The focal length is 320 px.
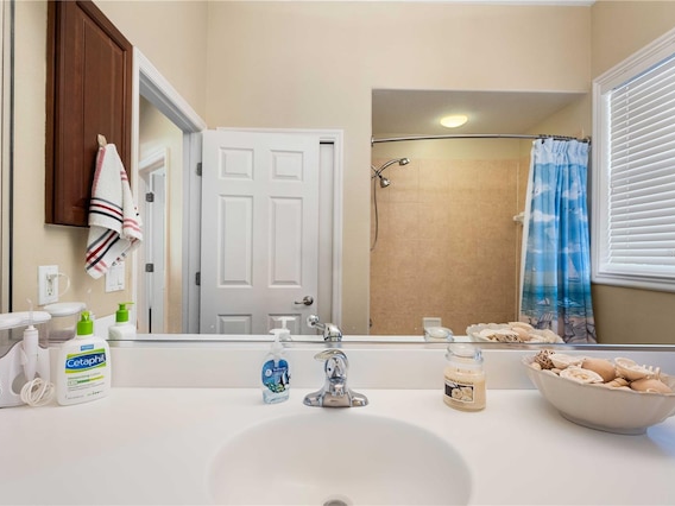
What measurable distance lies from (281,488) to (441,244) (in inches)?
27.3

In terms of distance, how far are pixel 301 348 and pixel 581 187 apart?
0.94 m

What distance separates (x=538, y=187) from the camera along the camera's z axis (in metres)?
0.94

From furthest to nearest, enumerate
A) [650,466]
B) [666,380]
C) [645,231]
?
[645,231] > [666,380] > [650,466]

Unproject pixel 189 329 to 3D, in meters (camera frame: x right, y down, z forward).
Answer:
(-0.43, 0.22, 0.92)

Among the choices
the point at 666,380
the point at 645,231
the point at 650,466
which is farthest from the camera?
the point at 645,231

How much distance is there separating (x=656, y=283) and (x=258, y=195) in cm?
112

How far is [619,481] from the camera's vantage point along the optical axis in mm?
508

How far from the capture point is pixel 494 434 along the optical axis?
2.07ft

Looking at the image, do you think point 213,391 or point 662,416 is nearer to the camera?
point 662,416

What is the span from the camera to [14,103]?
0.82m

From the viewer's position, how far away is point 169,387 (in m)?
0.83

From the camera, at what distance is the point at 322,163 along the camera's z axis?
3.06ft

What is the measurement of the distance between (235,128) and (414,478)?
3.20ft

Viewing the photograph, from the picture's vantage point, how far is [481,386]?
73 cm

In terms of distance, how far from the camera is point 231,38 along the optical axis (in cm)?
93

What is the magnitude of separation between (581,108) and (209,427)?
50.6 inches

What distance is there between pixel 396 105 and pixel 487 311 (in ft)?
2.13

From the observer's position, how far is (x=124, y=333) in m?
0.90

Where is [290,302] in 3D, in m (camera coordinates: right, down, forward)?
(-0.14, 0.14, 0.94)

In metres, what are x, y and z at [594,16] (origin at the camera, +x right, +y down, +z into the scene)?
(0.73, -0.68, 0.94)

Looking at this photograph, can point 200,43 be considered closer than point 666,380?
No
